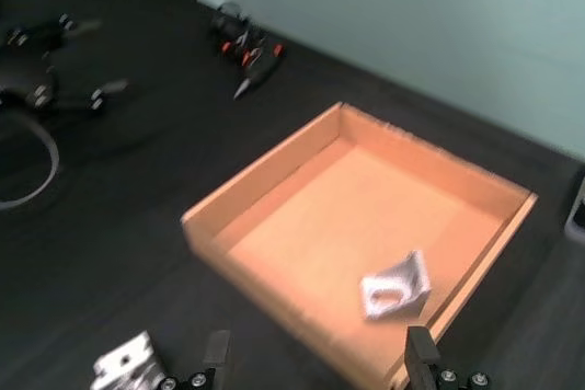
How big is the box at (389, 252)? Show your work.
True size ≈ 20.1 cm
Opposite edges: (259, 159), (462, 305)
Size in the image = √((462 - 259)² + (305 - 159)²) = 250 px
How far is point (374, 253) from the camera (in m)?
0.36
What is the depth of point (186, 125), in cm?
48.8
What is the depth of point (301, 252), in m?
0.36
